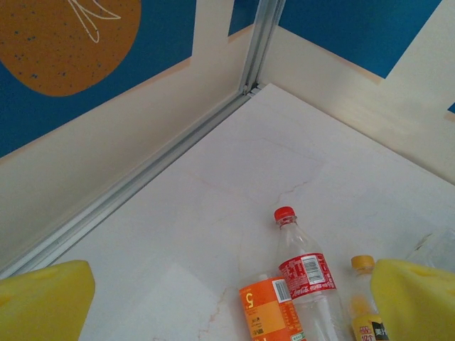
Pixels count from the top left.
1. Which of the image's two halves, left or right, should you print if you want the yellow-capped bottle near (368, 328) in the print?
right
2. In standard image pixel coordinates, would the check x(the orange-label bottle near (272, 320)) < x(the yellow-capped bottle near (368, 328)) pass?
yes
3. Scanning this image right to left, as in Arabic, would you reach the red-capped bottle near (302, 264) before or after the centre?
before
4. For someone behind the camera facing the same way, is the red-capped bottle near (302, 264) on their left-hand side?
no
